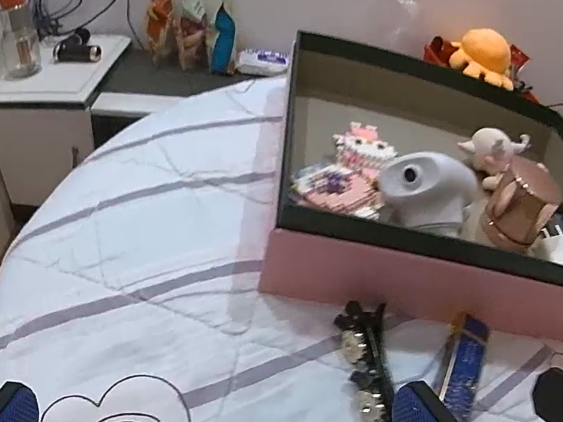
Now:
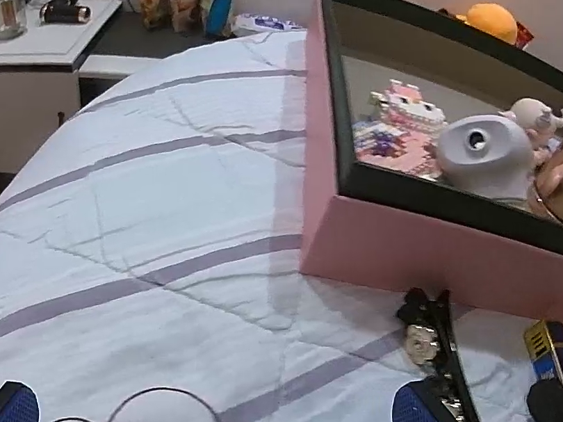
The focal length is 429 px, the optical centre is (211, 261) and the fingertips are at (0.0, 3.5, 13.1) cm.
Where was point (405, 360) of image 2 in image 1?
[340, 359]
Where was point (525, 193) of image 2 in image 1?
[460, 217]
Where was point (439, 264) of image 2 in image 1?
[374, 282]
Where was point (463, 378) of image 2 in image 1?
[388, 374]
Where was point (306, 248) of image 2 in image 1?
[262, 271]
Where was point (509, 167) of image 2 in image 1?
[441, 196]
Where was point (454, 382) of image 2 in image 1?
[379, 377]
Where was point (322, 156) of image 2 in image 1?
[275, 197]
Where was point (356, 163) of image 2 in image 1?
[289, 204]
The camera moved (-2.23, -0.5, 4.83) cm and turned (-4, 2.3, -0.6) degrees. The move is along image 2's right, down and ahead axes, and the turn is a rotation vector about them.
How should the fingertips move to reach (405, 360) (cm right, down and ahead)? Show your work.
Same point in image 1: (340, 359)
Lens distortion: too large to triangulate
Depth ≈ 15.4 cm
Right of the camera ≈ 7.7 cm
Down from the camera ≈ 3.9 cm
From the fingertips = (right, down, depth) - fingertips = (7.7, 3.9, 15.4) - (0.0, 3.5, 13.1) = (7.7, 0.4, 2.3) cm
Is that point where the fingertips would close? no
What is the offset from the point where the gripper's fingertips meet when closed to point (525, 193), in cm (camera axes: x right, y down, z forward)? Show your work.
Same point in image 1: (460, 217)
Lens distortion: too large to triangulate
Depth ≈ 16.7 cm
Right of the camera ≈ 15.4 cm
Down from the camera ≈ -3.3 cm
From the fingertips = (right, down, depth) - fingertips = (15.4, -3.3, 16.7) - (0.0, 3.5, 13.1) = (15.4, -6.8, 3.6) cm
Is that point where the fingertips would close? no
